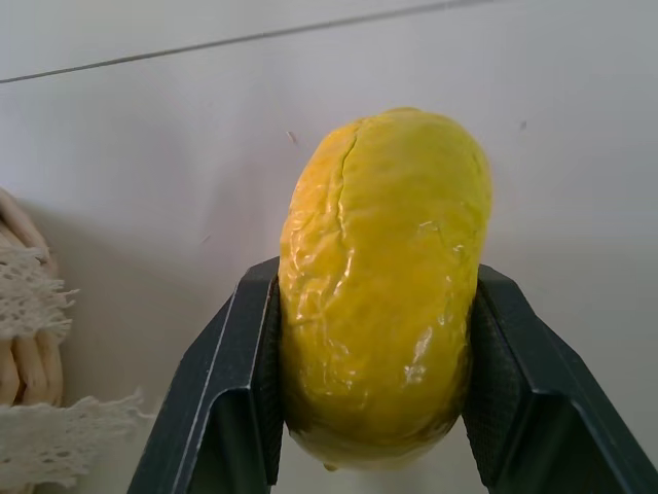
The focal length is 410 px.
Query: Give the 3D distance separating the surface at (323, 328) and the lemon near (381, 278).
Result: 0.012 meters
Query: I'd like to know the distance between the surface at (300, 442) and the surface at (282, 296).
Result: 0.025 meters
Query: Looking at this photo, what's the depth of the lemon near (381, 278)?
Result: 0.062 meters
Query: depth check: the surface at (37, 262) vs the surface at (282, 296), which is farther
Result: the surface at (37, 262)
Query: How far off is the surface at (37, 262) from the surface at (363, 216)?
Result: 0.108 meters
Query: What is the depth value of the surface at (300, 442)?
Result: 0.069 meters
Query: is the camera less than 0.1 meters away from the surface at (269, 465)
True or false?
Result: true
